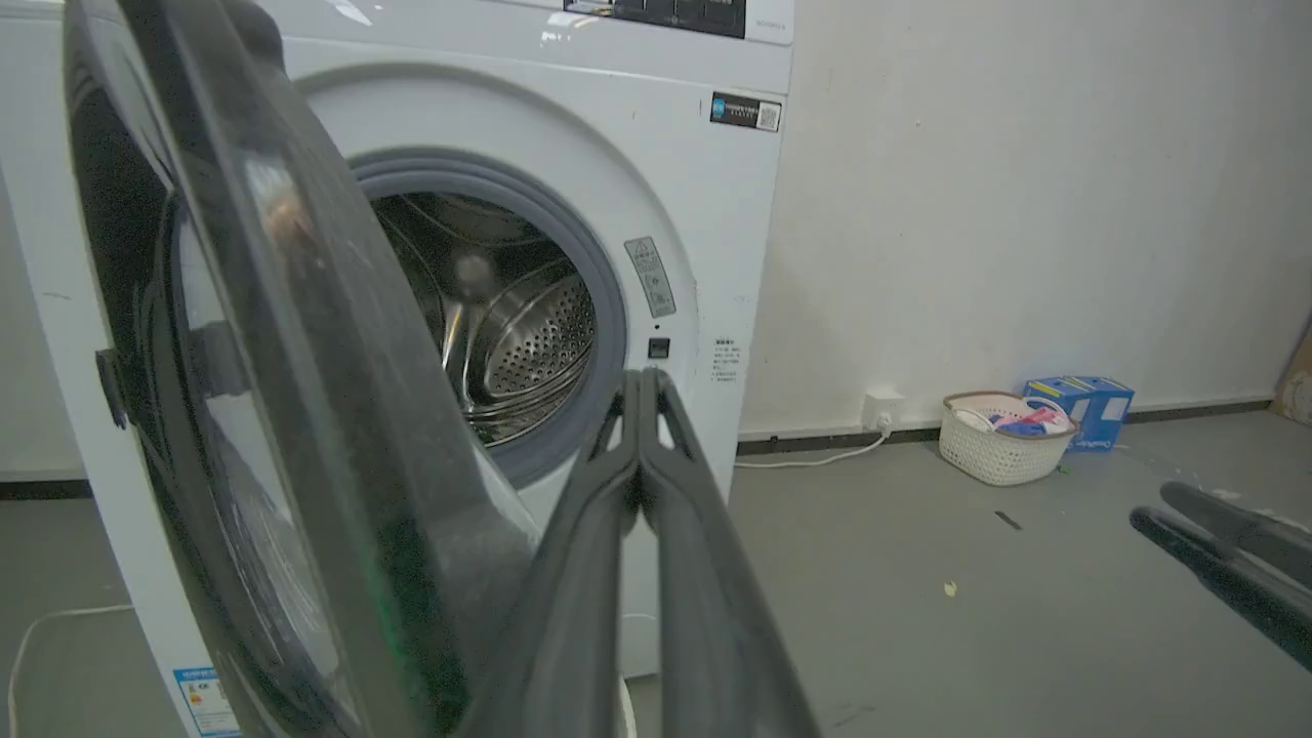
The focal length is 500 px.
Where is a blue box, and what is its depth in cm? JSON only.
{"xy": [1095, 398], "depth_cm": 131.2}
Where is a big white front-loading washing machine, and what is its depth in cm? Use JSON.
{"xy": [554, 129], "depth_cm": 41.9}
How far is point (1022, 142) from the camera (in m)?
1.108
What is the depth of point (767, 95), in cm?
43.5
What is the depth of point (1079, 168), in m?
1.165
